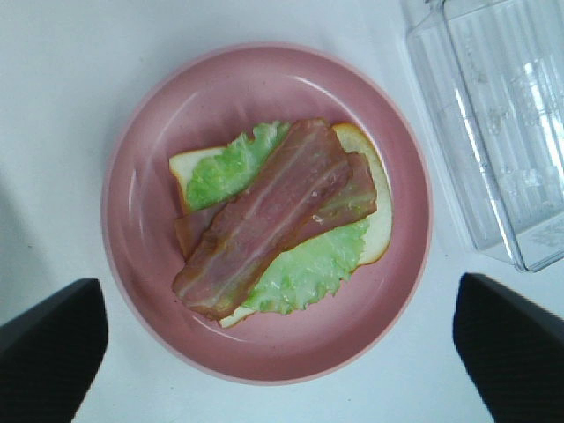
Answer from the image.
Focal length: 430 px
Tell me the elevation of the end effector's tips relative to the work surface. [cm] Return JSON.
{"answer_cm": 17.6}
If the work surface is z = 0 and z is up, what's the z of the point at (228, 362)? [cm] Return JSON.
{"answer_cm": 2.3}
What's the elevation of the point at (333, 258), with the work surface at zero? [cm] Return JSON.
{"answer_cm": 3.0}
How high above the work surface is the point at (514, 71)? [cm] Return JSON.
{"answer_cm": 0.0}
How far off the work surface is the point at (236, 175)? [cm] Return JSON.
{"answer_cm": 3.0}
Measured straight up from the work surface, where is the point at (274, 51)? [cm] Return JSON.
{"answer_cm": 2.9}
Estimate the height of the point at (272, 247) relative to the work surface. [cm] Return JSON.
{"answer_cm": 3.4}
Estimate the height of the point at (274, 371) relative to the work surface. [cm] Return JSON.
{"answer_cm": 2.5}
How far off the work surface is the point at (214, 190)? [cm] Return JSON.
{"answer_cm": 3.0}
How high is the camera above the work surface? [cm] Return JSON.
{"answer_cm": 29.2}
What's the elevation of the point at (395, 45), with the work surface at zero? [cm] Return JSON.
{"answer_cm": 0.0}
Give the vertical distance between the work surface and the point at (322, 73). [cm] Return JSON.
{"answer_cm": 2.2}
